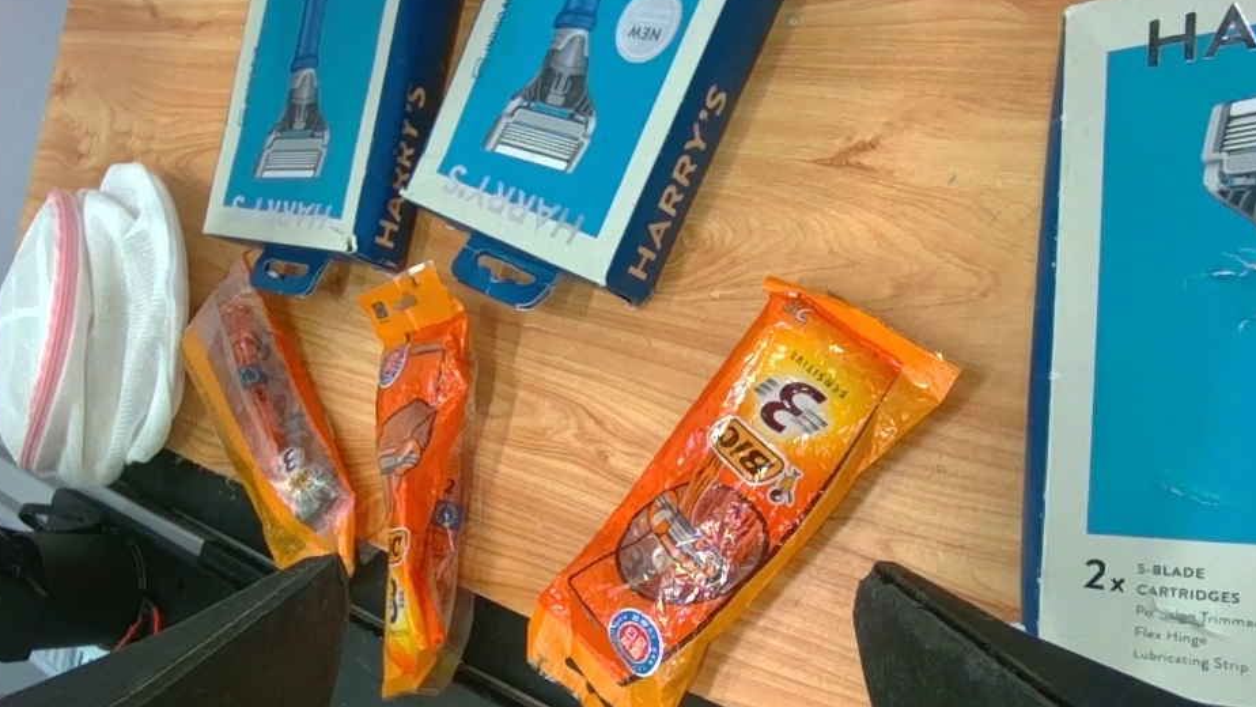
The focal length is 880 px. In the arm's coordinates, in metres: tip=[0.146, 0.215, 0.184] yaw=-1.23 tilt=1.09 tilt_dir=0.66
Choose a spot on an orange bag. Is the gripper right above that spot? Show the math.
Orange bag: at (730, 502)
Where the gripper would land: (838, 576)
Offset right in the picture ≈ -0.039 m
Offset up in the picture ≈ 0.025 m
Picture right, in the arm's axes = (cos(yaw), sin(yaw)) = (cos(-1.23), sin(-1.23)) = (0.334, -0.942)
Picture up, in the arm's axes = (-sin(yaw), cos(yaw)) = (0.942, 0.334)
Move = offset right × picture right + offset up × picture up = -0.039 × (0.334, -0.942) + 0.025 × (0.942, 0.334) = (0.011, 0.045) m
Target = tip + move = (0.146, 0.215) + (0.011, 0.045) = (0.157, 0.260) m
Distance to move = √(0.011² + 0.045²) = 0.046 m
Lined up (within 0.02 m)? 0.046 ≥ 0.02, so no
